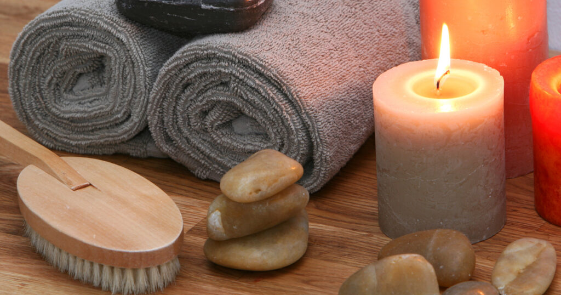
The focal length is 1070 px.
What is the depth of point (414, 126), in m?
0.58
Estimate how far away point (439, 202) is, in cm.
59.4
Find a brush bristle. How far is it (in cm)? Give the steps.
Pixel: (103, 270)
Edges: (25, 234), (166, 285)
Apparent span = √((166 - 25)² + (285 - 234)²) = 150 px
Real span ≈ 8.2 cm
Depth = focal length × real span / apparent span = 1070 × 8.2 / 150 = 58.5 cm
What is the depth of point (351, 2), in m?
0.71
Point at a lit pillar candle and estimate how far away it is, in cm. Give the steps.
Pixel: (440, 149)
Edges: (435, 60), (445, 226)
Apparent span = √((445 - 435)² + (226 - 60)²) = 166 px
Real span ≈ 9.3 cm
Depth = focal length × real span / apparent span = 1070 × 9.3 / 166 = 59.9 cm
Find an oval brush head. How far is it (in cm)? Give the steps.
Pixel: (103, 226)
Edges: (17, 188), (178, 260)
Apparent span = √((178 - 17)² + (260 - 188)²) = 176 px
Real span ≈ 9.7 cm
Depth = focal length × real span / apparent span = 1070 × 9.7 / 176 = 59.0 cm
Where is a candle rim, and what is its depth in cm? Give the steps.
Pixel: (430, 102)
Edges: (373, 90), (503, 88)
Apparent span = √((503 - 373)² + (90 - 88)²) = 130 px
Real span ≈ 7.4 cm
Depth = focal length × real span / apparent span = 1070 × 7.4 / 130 = 60.9 cm
